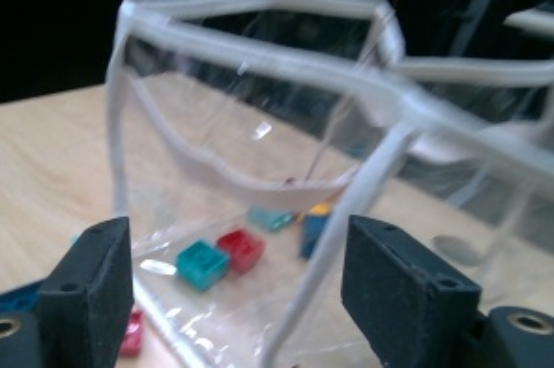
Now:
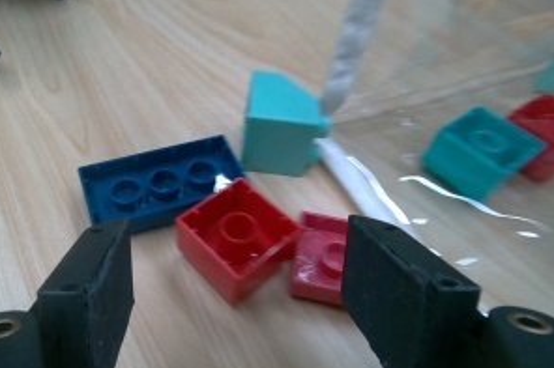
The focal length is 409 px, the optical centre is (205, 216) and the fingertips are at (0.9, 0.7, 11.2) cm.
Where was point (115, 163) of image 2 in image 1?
out of view
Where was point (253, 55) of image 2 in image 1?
[85, 218]
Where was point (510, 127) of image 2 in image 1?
[214, 249]
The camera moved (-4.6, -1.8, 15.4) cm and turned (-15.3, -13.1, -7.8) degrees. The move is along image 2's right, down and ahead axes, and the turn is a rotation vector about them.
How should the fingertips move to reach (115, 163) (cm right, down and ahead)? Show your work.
Match in image 1: out of view, so can't triangulate
Depth ≈ 16.7 cm
Right of the camera = (x − centre x) × depth ÷ focal length = (115 − 205) × 16.7 ÷ 409 = -3.7 cm
Down from the camera = (y − centre y) × depth ÷ focal length = (163 − 216) × 16.7 ÷ 409 = -2.2 cm
Offset = (right, down, depth) − fingertips = (-3.7, -2.2, 16.7) − (0.9, 0.7, 11.2) = (-4.6, -2.9, 5.5) cm
Between the fingers? no
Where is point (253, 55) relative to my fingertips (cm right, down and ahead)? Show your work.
Match in image 1: (85, 218)
Lens distortion: small
Corrected for the turn = (85, 218) rotated by (15.3, 13.1, 7.8) degrees = (188, 98)
Shift in x = 188 − 253 = -65 px
Pixels from centre = 188 − 205 = -17 px
Depth = (focal length × move right − pixels from centre × move ahead) ÷ shift = (409 × (-4.6) − (-17) × 15.4) ÷ (-65) = (-1881.4 − (-261.8)) ÷ (-65) = -1619.6 ÷ (-65) = 24.9 cm
Right of the camera = (x − centre x) × depth ÷ focal length = (253 − 205) × 24.9 ÷ 409 = 2.9 cm
Down from the camera = (y − centre y) × depth ÷ focal length = (55 − 216) × 24.9 ÷ 409 = -9.8 cm
Offset = (right, down, depth) − fingertips = (2.9, -9.8, 24.9) − (0.9, 0.7, 11.2) = (2.0, -10.5, 13.7) cm
Between the fingers? no
